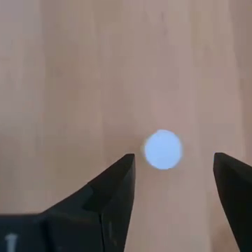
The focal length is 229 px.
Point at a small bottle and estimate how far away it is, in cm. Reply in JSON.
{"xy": [162, 150], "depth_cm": 15.6}
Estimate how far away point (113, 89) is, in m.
0.216
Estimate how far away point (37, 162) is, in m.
0.202
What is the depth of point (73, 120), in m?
0.209
